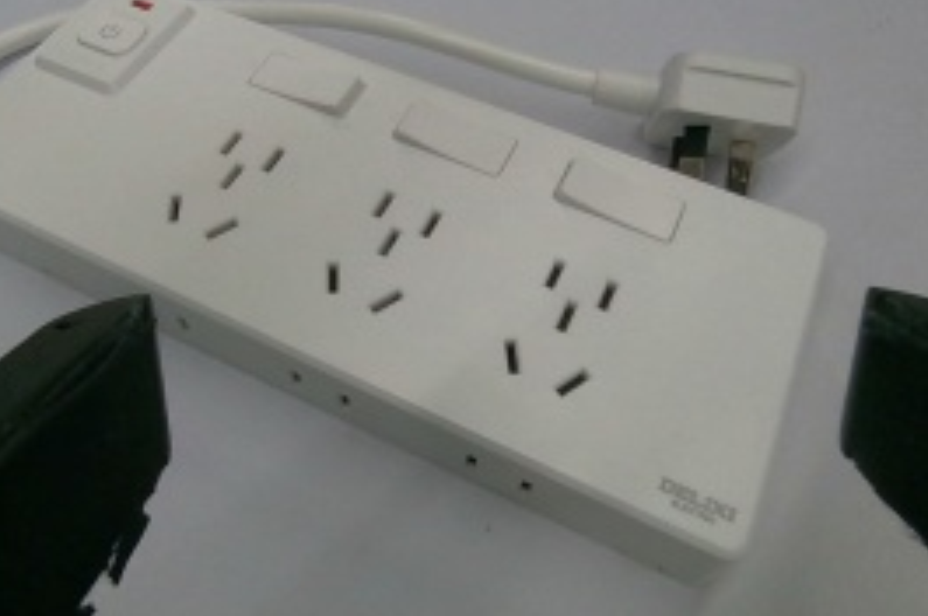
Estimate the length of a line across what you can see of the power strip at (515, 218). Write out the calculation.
Real size ≈ 21.1 cm
Edge pixels: (75, 7), (795, 353)
Size in pixels = √((795 − 75)² + (353 − 7)²) = 799 px
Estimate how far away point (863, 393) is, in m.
0.088
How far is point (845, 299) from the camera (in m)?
0.200
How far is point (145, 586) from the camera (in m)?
0.162
